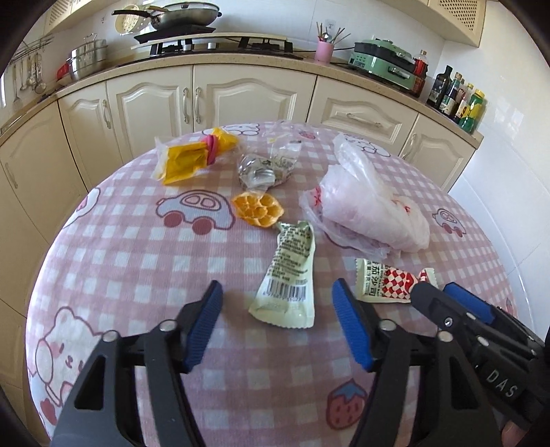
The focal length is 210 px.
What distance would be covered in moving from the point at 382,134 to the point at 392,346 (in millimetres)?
794

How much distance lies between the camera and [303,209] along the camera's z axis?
0.18 meters

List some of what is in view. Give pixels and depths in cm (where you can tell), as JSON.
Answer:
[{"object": "clear wrapper", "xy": [268, 168]}, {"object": "yellow packet", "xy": [192, 158], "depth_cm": 16.6}, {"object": "pale green-printed wrapper", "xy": [289, 275], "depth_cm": 13.0}, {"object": "crumpled white plastic bag", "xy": [364, 205], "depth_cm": 13.3}, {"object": "table", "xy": [136, 267], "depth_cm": 12.0}, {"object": "orange blister tray", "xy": [258, 209], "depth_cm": 16.0}]

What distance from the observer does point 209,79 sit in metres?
0.54

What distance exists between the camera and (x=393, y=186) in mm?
232

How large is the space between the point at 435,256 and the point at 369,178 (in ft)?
0.41

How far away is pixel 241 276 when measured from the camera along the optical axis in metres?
0.13

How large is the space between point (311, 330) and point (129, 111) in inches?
36.45

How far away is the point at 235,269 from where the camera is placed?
0.13m

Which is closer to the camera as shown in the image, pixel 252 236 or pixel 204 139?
pixel 252 236

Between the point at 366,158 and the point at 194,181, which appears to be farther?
the point at 194,181

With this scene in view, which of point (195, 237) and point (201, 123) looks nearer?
point (195, 237)

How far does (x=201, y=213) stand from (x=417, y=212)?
0.572 ft

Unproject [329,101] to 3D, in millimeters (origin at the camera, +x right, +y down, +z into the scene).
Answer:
(174, -423, 589)

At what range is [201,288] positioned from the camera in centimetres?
12.1

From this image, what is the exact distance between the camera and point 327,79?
1.739 ft

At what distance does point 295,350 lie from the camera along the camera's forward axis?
0.11 meters

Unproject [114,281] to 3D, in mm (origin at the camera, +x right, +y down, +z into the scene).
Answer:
(-110, 35, 109)
